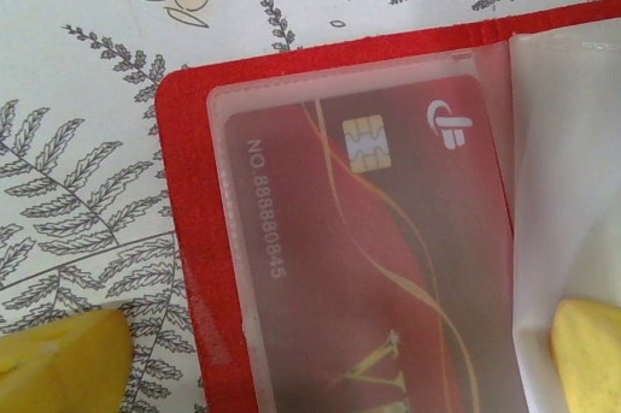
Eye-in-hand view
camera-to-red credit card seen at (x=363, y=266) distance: 9.8 cm
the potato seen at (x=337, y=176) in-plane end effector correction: No potato in this image
